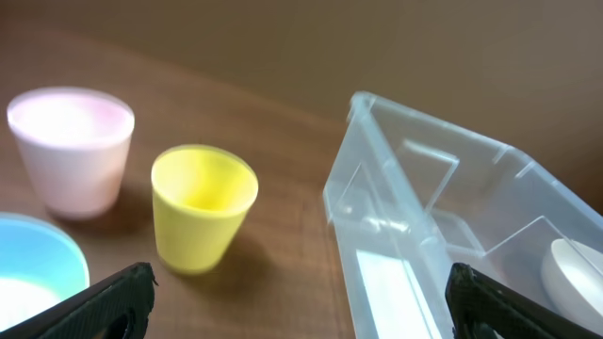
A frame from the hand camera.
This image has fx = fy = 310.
Operator: Would turning the camera left swing it toward or away from the yellow cup at pixel (x=203, y=180)?
(1) toward (2) away from
Robot: 1
Operator: Would you need to subtract from the light blue bowl at pixel (x=44, y=276)'s x-coordinate to reach the centre's x?
(1) no (2) yes
Robot: 1
Operator: Should the camera swing right or left to carry the light blue bowl at pixel (x=44, y=276) away from the centre of the view?
(1) left (2) right
Robot: 2
